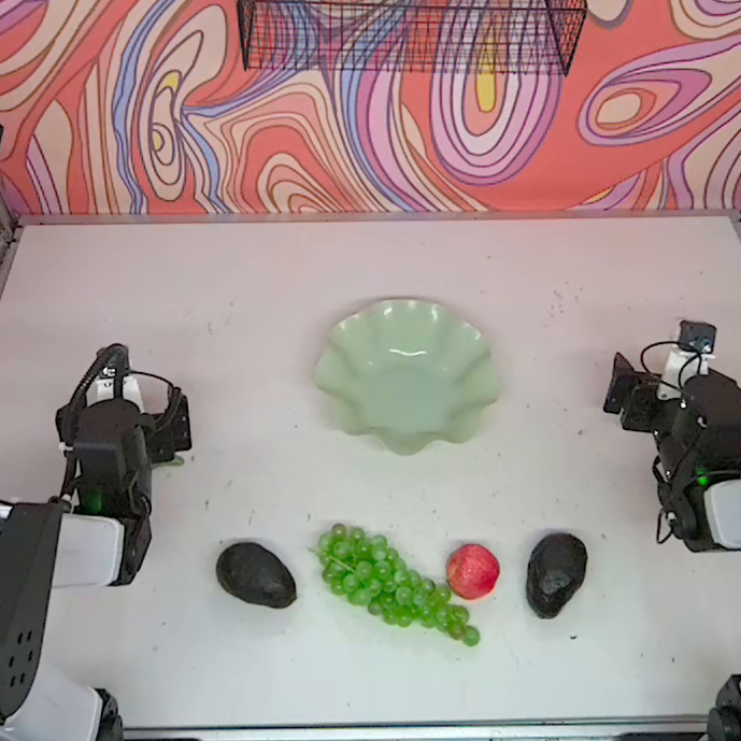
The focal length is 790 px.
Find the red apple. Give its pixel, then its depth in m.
(472, 569), 0.834 m
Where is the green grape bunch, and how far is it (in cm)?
(360, 565), 82.8 cm
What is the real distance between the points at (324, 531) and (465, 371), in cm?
28.5
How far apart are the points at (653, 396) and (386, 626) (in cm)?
38.6
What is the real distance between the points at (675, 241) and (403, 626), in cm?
76.1
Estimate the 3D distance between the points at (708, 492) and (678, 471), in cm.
4.9
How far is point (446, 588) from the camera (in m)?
0.849
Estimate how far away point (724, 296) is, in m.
1.148
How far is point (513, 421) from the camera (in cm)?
100.6
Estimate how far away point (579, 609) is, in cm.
85.7
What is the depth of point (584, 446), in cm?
101.0
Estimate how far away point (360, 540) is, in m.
0.883
